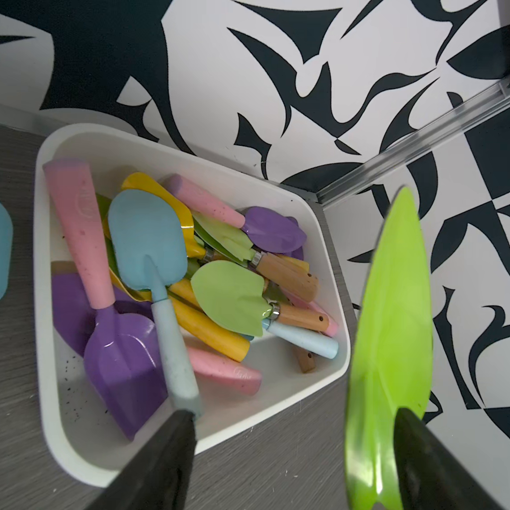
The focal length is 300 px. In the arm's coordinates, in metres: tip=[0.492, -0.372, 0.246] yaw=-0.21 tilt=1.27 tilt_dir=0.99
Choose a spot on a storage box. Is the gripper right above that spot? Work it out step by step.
Storage box: at (119, 153)
Spot straight below the gripper: (95, 456)
Gap right in the picture ≈ -0.055 m, after correcting for the viewing angle (in raw pixels, the point is right of the landing spot)
Gap up in the picture ≈ 0.211 m
Picture right, in the arm's axes = (cos(yaw), sin(yaw)) = (cos(-0.21), sin(-0.21)) = (0.978, -0.208)
Picture up, in the arm's axes = (-sin(yaw), cos(yaw)) = (0.208, 0.978)
Move = gap right × picture right + gap up × picture up = -0.055 × (0.978, -0.208) + 0.211 × (0.208, 0.978) = (-0.010, 0.218) m
New position = tip + move = (0.492, -0.372) + (-0.010, 0.218) = (0.482, -0.154) m
Length of the move = √((-0.010)² + 0.218²) = 0.218 m
Lined up (within 0.02 m)? 0.218 ≥ 0.02, so no
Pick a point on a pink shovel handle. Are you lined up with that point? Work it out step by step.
Pink shovel handle: at (68, 179)
Spot straight below the gripper: (95, 456)
Gap right in the picture ≈ -0.077 m
Gap up in the picture ≈ 0.139 m
Picture right, in the arm's axes = (cos(yaw), sin(yaw)) = (cos(-0.21), sin(-0.21)) = (0.978, -0.208)
Picture up, in the arm's axes = (-sin(yaw), cos(yaw)) = (0.208, 0.978)
Move = gap right × picture right + gap up × picture up = -0.077 × (0.978, -0.208) + 0.139 × (0.208, 0.978) = (-0.046, 0.152) m
New position = tip + move = (0.492, -0.372) + (-0.046, 0.152) = (0.446, -0.220) m
Length of the move = √((-0.046)² + 0.152²) = 0.159 m
Lined up (within 0.02 m)? 0.159 ≥ 0.02, so no
